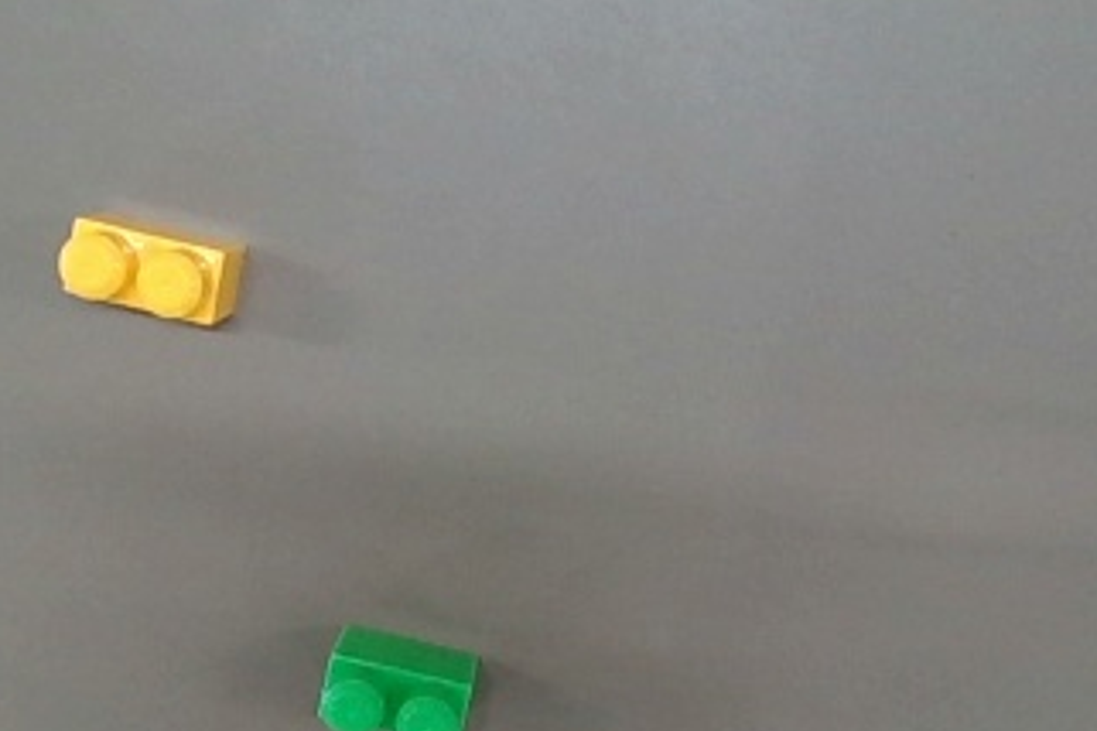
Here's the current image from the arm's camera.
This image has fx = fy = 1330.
Need the green two-stud brick seen at column 391, row 684's length. Give it in centimeters. Answer in JSON.
Answer:
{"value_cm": 6.2}
Any idea how wide the green two-stud brick seen at column 391, row 684 is in centimeters? Answer in JSON.
Answer:
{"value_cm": 4.1}
Tell me the distance from the viewpoint to the green two-stud brick seen at column 391, row 684. Give it in centimeters. Answer in JSON.
Answer:
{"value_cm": 56.4}
